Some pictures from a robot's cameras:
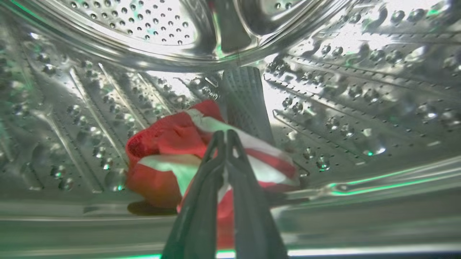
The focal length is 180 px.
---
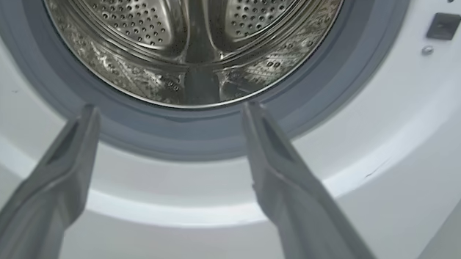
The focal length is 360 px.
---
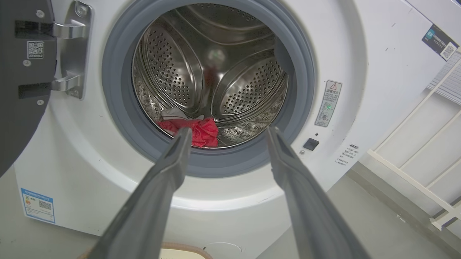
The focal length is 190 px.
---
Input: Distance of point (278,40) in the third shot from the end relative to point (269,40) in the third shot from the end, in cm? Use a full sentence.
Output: Going straight from point (269,40) in the third shot from the end to point (278,40) in the third shot from the end covers 1.4 cm.
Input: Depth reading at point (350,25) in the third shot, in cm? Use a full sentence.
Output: Point (350,25) in the third shot has a depth from the camera of 24.4 cm.
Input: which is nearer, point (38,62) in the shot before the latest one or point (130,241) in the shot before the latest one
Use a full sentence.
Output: Depth-wise, of point (38,62) in the shot before the latest one and point (130,241) in the shot before the latest one, the nearer is point (38,62) in the shot before the latest one.
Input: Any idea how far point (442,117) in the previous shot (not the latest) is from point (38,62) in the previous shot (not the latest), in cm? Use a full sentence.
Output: A string stretched from point (442,117) in the previous shot (not the latest) to point (38,62) in the previous shot (not the latest) would measure 36.8 cm.
